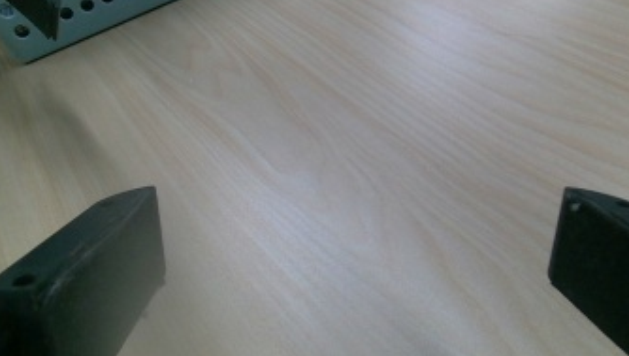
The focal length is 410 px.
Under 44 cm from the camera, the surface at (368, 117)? Yep
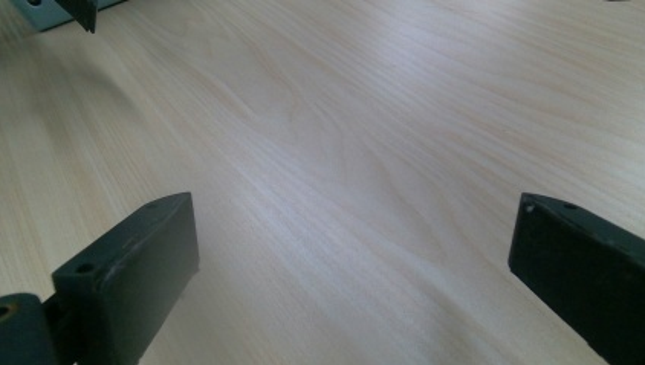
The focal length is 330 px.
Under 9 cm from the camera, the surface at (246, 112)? Nope
